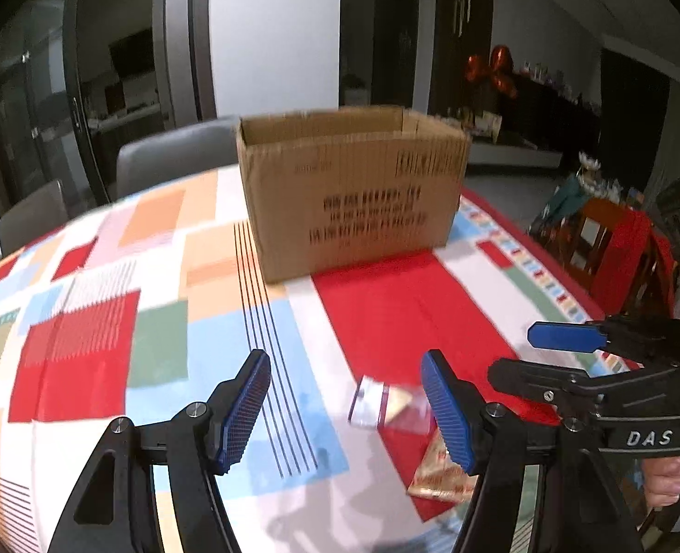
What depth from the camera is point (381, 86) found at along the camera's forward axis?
2.730 m

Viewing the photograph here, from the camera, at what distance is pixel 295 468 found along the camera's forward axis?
17.0 cm

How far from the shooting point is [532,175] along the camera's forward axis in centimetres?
265.8

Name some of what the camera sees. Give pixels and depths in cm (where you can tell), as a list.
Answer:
- patterned worktop (118, 337): 24.4 cm
- gold packet (436, 472): 14.9 cm
- clear-wrapped snack packet (382, 404)

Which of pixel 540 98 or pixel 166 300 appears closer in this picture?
pixel 166 300

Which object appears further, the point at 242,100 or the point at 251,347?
the point at 242,100

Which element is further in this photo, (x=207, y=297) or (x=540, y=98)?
(x=540, y=98)

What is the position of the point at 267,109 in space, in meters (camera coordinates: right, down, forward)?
(-0.347, -0.792, 1.150)

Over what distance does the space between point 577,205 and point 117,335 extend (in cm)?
80.7

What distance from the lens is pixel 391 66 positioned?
2431 millimetres

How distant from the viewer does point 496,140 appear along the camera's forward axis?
2.147 metres

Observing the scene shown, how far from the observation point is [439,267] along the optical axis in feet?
1.083

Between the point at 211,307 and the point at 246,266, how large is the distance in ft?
0.231

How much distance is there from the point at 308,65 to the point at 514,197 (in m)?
2.055

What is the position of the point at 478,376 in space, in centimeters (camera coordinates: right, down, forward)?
(12.4, 9.0, 22.2)

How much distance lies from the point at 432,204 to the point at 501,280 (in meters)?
0.130

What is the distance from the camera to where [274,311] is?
280 millimetres

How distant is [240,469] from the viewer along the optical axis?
0.542 ft
